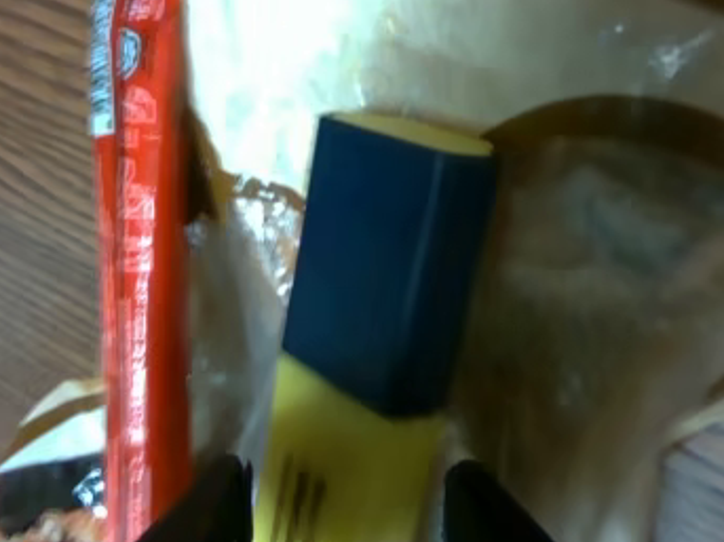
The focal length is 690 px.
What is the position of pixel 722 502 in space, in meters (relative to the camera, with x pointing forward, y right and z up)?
(0.113, 0.059, -0.038)

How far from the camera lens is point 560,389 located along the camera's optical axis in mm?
114

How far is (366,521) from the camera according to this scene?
0.295 feet

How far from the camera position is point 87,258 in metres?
0.17

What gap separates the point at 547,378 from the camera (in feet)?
0.38

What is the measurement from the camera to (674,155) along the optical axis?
99 millimetres

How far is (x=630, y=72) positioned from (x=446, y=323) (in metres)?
0.05

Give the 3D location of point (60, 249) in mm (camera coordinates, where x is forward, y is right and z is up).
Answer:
(172, -77, 5)

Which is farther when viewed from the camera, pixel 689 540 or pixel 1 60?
pixel 1 60

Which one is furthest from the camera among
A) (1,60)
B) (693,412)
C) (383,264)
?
(1,60)

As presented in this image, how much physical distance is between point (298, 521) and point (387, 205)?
0.148 feet

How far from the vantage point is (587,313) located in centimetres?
10.9

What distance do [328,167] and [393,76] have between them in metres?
0.03

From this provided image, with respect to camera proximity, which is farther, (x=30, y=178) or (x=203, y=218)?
(x=30, y=178)

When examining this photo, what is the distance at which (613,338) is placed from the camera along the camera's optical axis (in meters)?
0.11

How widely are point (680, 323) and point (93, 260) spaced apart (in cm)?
13.1

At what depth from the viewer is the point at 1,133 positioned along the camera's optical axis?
0.17 metres

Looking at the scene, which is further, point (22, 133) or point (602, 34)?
point (22, 133)

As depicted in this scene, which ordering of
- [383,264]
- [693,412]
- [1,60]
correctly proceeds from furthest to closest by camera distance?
[1,60] > [693,412] > [383,264]

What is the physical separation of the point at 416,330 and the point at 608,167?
42 mm

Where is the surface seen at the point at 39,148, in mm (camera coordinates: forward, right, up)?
(167, -80, 30)

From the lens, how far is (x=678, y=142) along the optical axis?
9.8 cm
